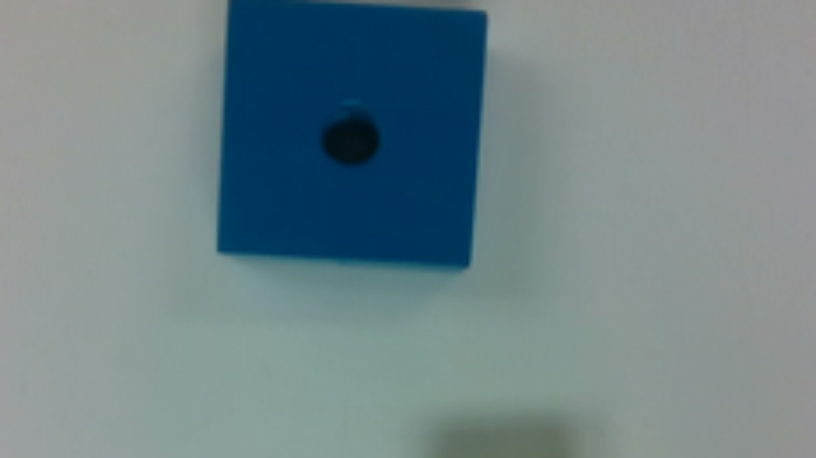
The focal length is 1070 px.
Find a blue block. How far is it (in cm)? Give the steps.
Location: (351, 99)
Edge pixels: (225, 124), (477, 140)
Apparent size = sqrt((477 - 225)^2 + (140 - 124)^2) = 253 px
Physical size ≈ 6.6 cm
Distance = focal length * physical size / apparent size = 1070 * 6.6 / 253 = 27.9 cm
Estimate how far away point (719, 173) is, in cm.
31.3
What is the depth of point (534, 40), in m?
0.31
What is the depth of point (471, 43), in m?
0.28
